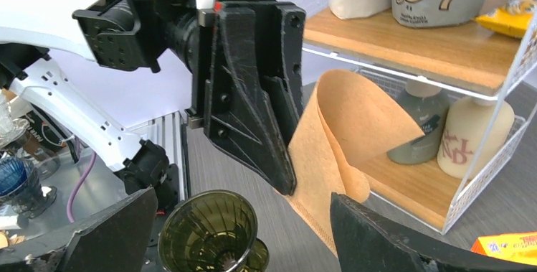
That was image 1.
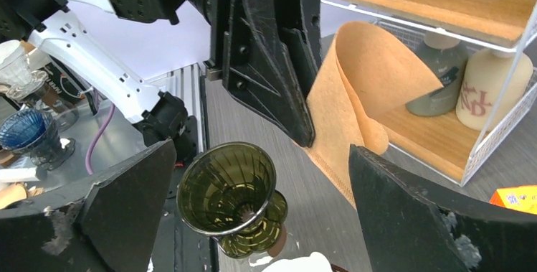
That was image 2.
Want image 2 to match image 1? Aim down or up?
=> up
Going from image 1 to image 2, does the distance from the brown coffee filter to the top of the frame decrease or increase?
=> decrease
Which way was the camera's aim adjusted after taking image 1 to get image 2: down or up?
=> down
